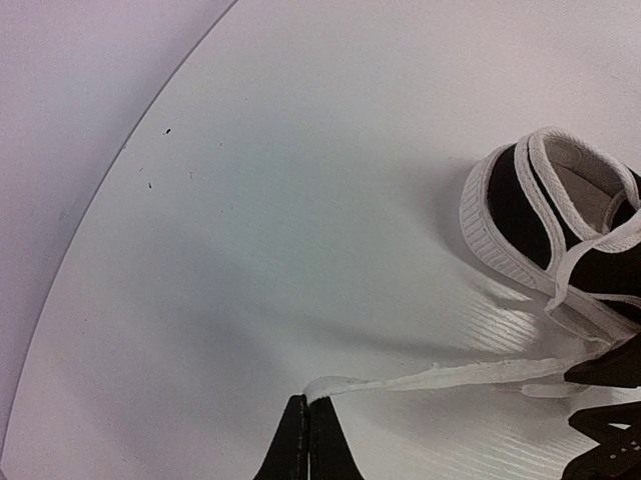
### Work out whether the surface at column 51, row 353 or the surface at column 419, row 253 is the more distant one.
The surface at column 51, row 353

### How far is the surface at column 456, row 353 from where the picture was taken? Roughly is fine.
187 mm

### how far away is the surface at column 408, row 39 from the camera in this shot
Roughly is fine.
253 mm

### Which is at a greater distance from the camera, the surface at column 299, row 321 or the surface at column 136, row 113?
The surface at column 136, row 113

